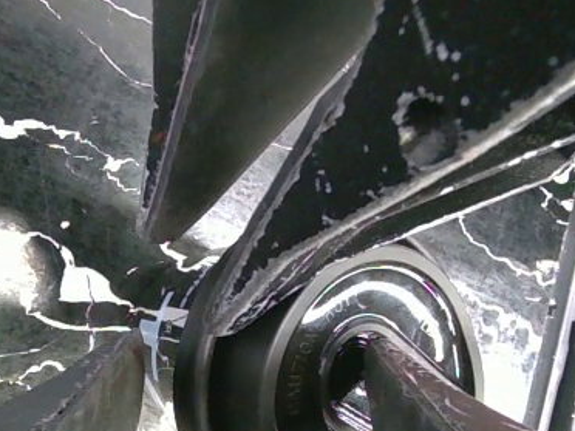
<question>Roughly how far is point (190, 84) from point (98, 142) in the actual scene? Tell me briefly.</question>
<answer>Approximately 13.3 cm.</answer>
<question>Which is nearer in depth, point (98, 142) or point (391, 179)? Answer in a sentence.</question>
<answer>Point (391, 179) sits closer.</answer>
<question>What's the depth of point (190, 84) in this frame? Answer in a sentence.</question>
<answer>I'd estimate 9.8 cm.</answer>
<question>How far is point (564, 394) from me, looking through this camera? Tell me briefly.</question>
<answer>Somewhere near 35.8 cm.</answer>
